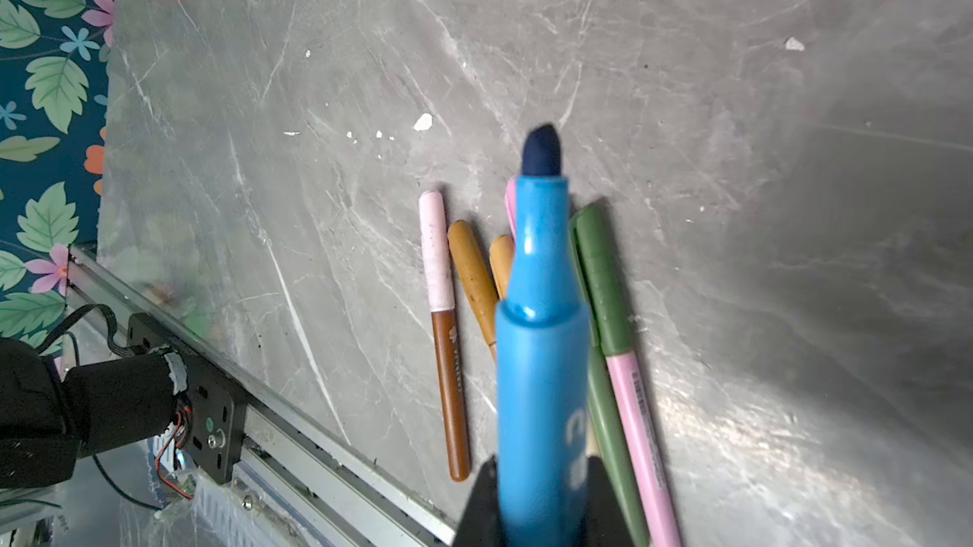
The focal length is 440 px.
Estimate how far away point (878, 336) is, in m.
0.14
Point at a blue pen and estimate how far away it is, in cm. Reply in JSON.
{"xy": [540, 314], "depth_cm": 6.4}
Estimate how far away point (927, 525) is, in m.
0.14
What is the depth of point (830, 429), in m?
0.15
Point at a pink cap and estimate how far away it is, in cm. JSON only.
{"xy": [440, 295], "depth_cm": 22.3}
